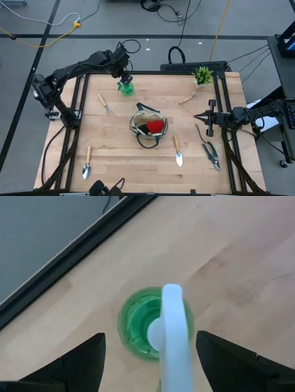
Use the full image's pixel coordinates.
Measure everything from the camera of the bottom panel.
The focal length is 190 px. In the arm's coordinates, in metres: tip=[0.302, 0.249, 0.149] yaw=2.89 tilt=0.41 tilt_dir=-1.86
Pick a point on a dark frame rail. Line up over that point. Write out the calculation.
Dark frame rail: pixel (53, 273)
Spot straight below the gripper: (140, 328)
Error right in the picture ≈ -0.110 m
Error up in the picture ≈ 0.069 m
Picture right, in the arm's axes = (cos(yaw), sin(yaw)) = (cos(2.89), sin(2.89)) = (-0.969, 0.249)
Picture up, in the arm's axes = (-sin(yaw), cos(yaw)) = (-0.249, -0.969)
Move = error right × picture right + error up × picture up = -0.110 × (-0.969, 0.249) + 0.069 × (-0.249, -0.969) = (0.089, -0.094) m
Goal = tip + move = (0.302, 0.249) + (0.089, -0.094) = (0.391, 0.155) m
Length of the move = √(0.089² + (-0.094)²) = 0.129 m
Lined up before the move (within 0.02 m)? 0.129 ≥ 0.02, so no
